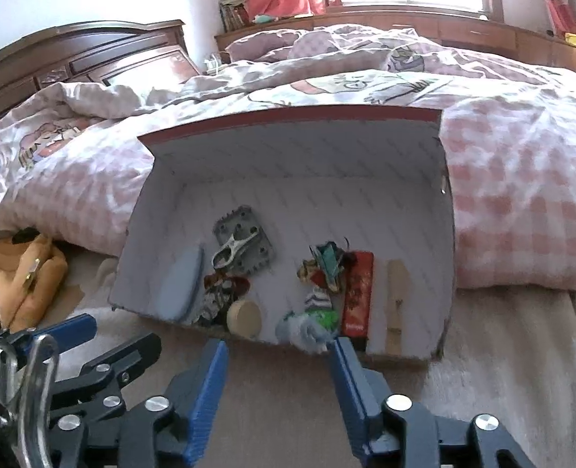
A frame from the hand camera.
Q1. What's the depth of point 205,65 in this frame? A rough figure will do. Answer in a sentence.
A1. Its depth is about 73 in.

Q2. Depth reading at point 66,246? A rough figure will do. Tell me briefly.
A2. 17 in from the camera.

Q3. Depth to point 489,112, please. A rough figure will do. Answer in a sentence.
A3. That's 11 in.

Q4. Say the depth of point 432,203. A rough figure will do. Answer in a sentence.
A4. The camera is 10 in from point 432,203.

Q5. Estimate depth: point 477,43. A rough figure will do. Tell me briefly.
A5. Approximately 60 in.

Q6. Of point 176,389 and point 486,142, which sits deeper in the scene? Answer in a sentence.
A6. It would be point 486,142.

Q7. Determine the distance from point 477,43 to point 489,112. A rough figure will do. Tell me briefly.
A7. ~82 in

